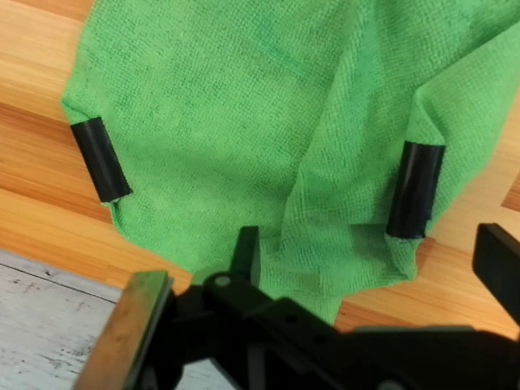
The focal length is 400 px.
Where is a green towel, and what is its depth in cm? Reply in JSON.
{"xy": [215, 118], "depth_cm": 21.8}
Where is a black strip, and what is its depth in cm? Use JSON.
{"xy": [416, 189], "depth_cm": 19.2}
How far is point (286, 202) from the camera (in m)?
0.222
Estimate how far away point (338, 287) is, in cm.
23.8
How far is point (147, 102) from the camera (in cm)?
22.0
